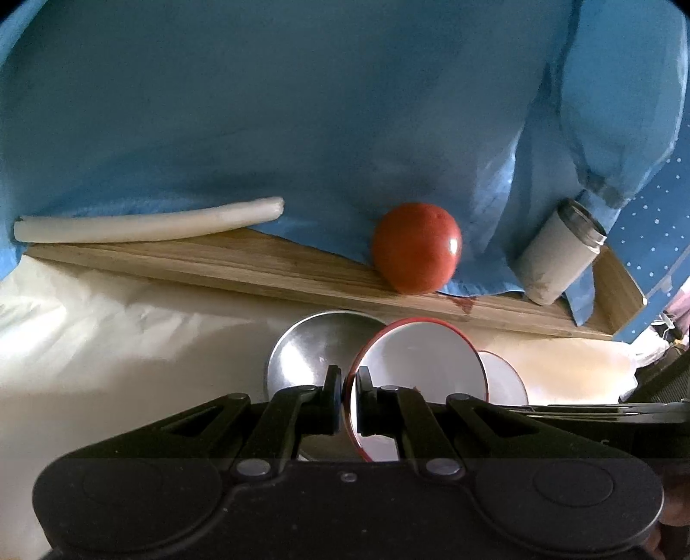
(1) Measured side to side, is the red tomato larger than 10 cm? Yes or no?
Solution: No.
